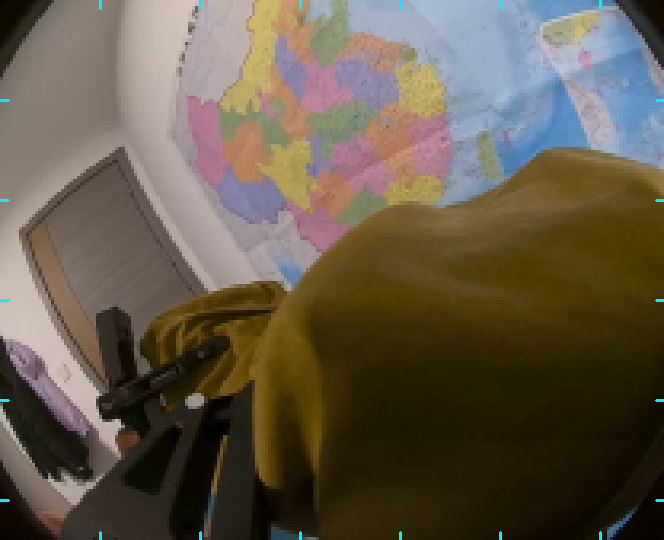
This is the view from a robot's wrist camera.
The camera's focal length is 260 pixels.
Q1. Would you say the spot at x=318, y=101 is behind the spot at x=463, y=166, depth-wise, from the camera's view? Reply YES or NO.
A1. YES

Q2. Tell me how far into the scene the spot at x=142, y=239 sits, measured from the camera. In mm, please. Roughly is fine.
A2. Looks like 1115 mm.

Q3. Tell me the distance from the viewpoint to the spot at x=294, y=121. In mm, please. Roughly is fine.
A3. It's roughly 302 mm from the lens.

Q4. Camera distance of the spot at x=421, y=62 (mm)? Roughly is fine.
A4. Maybe 165 mm.

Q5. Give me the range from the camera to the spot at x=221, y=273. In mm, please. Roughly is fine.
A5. Approximately 1005 mm.

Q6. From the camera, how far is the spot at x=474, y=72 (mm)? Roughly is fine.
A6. I'd estimate 143 mm.

